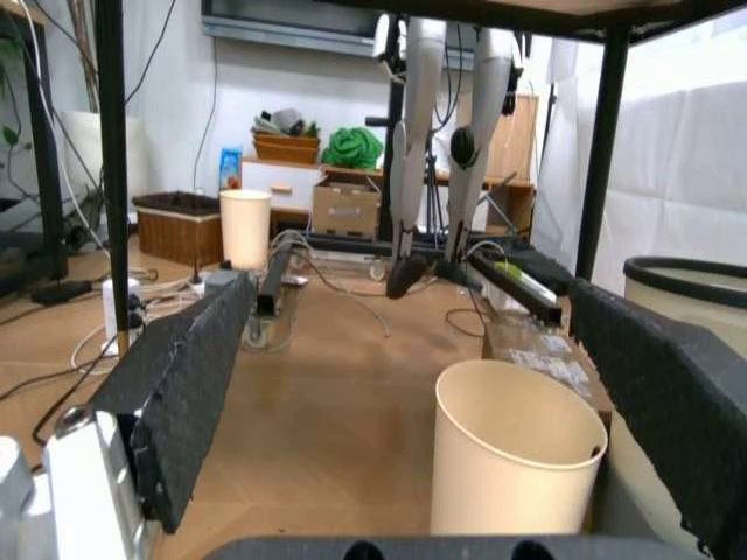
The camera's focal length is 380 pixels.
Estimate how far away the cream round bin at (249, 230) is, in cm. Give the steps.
True span ≈ 21.5 cm
Endpoints: (222, 230), (267, 230)
Span in pixels = 267 - 222 = 45 px
Depth = focal length × true span / span in pixels = 380 × 21.5 / 45 = 181.6 cm
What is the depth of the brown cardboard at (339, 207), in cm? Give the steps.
True span ≈ 36.0 cm
Endpoints: (313, 205), (377, 212)
Span in pixels = √((377 - 313)² + (212 - 205)²) = 64 px
Depth = focal length × true span / span in pixels = 380 × 36.0 / 64 = 213.8 cm
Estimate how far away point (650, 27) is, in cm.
84.6
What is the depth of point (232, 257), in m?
1.850
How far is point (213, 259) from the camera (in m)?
1.921
